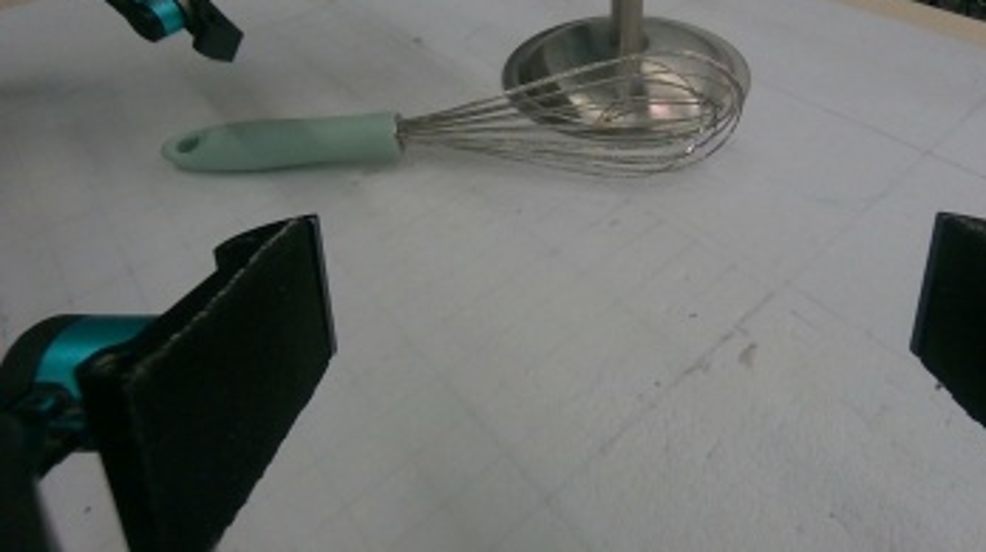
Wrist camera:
To centre the pale teal handle in the shot, which way should the camera pan, left or right? Return JSON. -> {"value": "left"}
Which of the image's two halves, right or left, should you print if you want the pale teal handle in the print? Return JSON. -> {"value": "left"}
